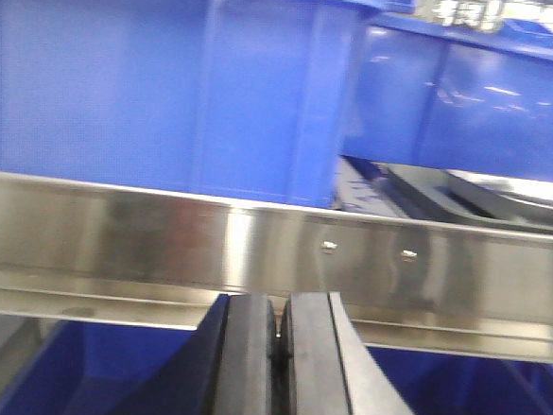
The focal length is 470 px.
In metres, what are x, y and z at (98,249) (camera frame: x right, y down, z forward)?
(-0.119, 0.028, 0.313)

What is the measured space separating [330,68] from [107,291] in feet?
0.684

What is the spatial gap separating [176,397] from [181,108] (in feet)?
0.808

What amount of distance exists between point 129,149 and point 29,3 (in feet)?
0.338

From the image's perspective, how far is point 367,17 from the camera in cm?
29.6

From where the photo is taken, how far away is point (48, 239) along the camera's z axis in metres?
0.310

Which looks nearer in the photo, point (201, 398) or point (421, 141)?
point (201, 398)

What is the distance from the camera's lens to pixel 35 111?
0.286 meters

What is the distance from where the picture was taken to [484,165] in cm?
61.1

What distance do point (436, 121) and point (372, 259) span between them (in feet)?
1.124

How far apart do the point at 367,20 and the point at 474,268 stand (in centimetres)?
18.8

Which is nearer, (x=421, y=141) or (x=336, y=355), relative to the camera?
(x=336, y=355)

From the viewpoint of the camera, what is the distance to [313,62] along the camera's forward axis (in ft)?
0.972

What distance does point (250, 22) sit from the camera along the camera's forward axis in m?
0.285

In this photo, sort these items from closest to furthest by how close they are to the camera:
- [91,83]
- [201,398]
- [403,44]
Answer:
[201,398], [91,83], [403,44]

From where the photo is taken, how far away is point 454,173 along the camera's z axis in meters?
0.483

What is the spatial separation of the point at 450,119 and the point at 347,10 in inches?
14.56

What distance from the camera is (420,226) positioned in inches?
12.84

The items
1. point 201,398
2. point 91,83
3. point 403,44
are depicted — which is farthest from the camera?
point 403,44

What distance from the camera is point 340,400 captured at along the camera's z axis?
7.4 cm

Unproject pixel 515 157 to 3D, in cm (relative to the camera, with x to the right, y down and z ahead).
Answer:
(30.2, -6.4, 59.7)

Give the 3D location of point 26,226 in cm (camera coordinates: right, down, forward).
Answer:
(-16.4, 1.2, 30.8)

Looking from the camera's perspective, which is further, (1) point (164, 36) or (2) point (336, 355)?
(1) point (164, 36)
